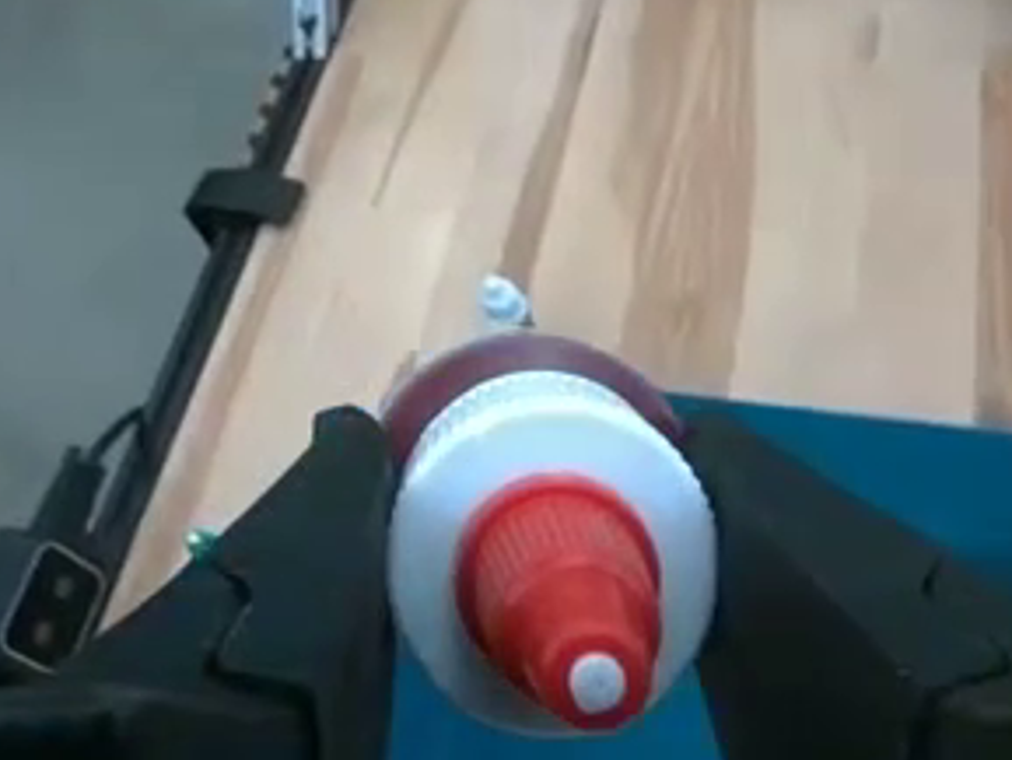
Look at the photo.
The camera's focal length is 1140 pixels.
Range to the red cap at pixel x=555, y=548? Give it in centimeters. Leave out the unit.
8.0
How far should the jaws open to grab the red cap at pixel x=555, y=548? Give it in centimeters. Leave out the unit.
1.4
